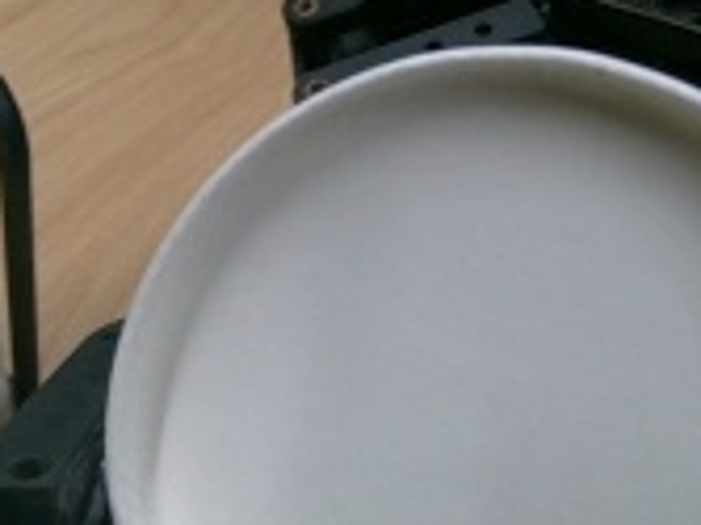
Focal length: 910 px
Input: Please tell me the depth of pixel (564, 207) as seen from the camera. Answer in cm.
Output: The depth is 7.2 centimeters.
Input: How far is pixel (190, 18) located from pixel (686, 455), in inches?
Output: 18.1 inches
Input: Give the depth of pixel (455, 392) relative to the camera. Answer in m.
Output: 0.074 meters, roughly.
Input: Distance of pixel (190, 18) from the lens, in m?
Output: Roughly 0.495 meters from the viewpoint.
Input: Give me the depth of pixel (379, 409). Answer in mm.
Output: Roughly 75 millimeters from the viewpoint.
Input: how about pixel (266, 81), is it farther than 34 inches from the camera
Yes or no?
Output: no
